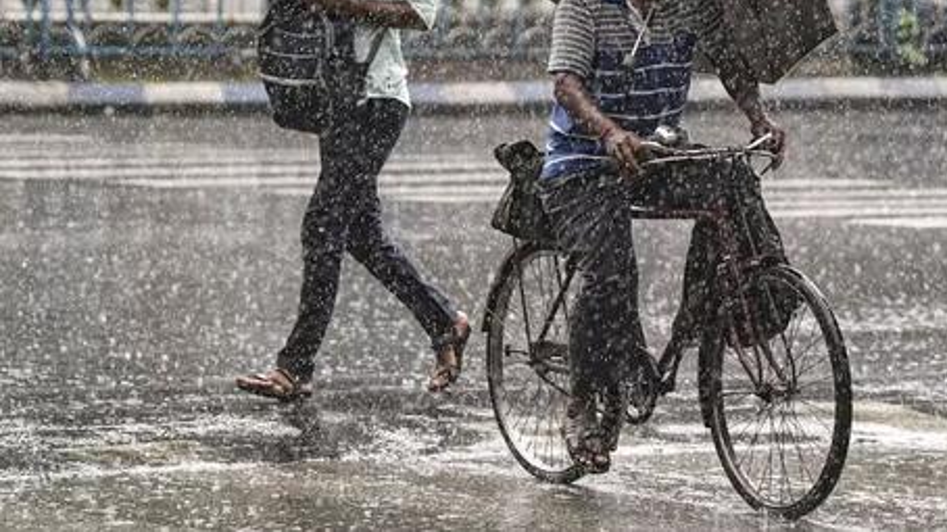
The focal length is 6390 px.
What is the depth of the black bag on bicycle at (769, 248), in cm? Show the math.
Opposite edges: (764, 208), (766, 340)
Physical size ≈ 33.9 cm
Apparent size = √((766 − 764)² + (340 − 208)²) = 132 px
Depth = focal length × physical size / apparent size = 6390 × 33.9 / 132 = 1641.1 cm
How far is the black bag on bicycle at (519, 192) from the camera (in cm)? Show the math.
Opposite edges: (524, 139), (523, 241)
Physical size ≈ 27.3 cm
Apparent size = √((524 − 523)² + (241 − 139)²) = 102 px
Depth = focal length × physical size / apparent size = 6390 × 27.3 / 102 = 1710.3 cm
